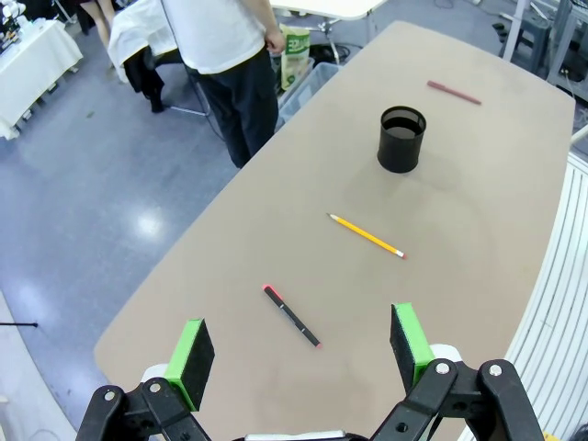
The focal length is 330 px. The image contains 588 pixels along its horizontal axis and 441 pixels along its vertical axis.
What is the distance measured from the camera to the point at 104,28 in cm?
221.0

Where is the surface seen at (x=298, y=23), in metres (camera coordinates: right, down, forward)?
(0.021, -1.783, 2.543)

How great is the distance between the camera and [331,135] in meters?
0.682

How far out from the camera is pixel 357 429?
42.8 cm

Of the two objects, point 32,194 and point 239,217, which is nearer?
point 239,217

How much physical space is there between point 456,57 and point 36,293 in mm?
2562

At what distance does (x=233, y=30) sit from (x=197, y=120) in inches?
52.61

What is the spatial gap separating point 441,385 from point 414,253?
48.3 cm

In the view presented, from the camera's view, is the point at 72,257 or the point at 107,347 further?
the point at 72,257

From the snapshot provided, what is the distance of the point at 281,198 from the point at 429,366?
548 millimetres

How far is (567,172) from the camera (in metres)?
0.699

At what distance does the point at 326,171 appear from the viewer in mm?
642

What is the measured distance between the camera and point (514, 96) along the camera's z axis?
672 mm

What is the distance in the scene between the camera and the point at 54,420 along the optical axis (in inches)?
52.26

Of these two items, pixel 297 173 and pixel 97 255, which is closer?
pixel 297 173

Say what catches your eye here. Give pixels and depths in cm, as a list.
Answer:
- black pen [291, 315]: 51.4 cm

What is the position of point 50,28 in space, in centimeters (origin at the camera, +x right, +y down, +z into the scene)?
(-264.0, -214.2, 240.3)

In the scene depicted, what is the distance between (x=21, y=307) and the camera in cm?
170.0
